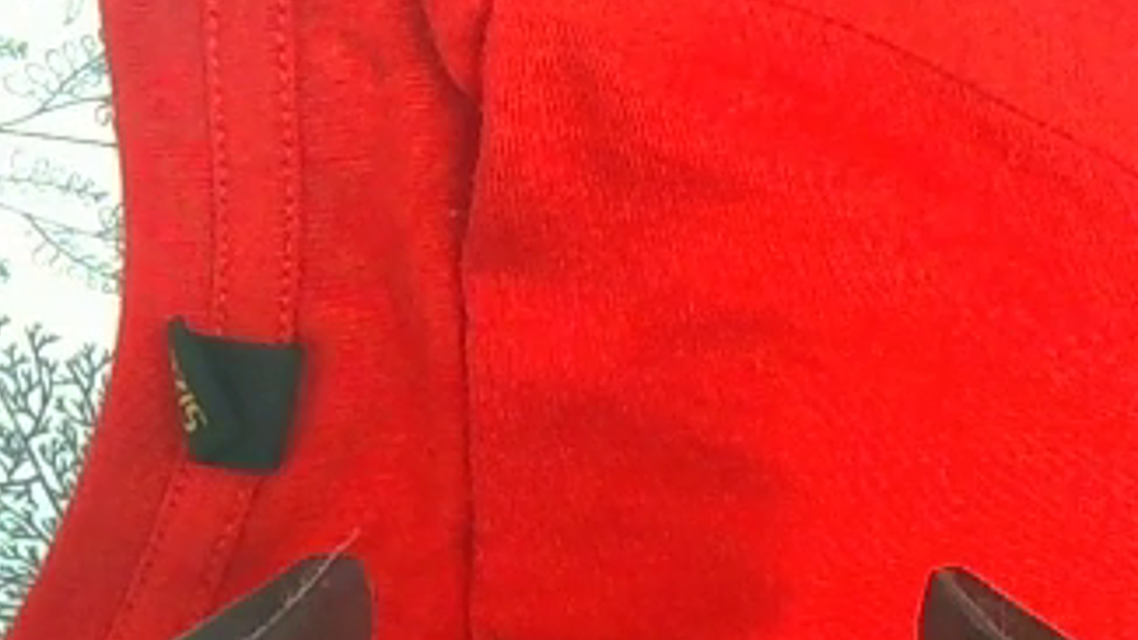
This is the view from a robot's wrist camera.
The z-distance from the camera to the small black label is 17.0 cm.
The small black label measures 1.4 cm across.
The straight-line distance between the small black label at [232, 382] and the red cloth at [838, 89] is 8.2 cm.
Looking through the camera, the red cloth is about 16.6 cm away.
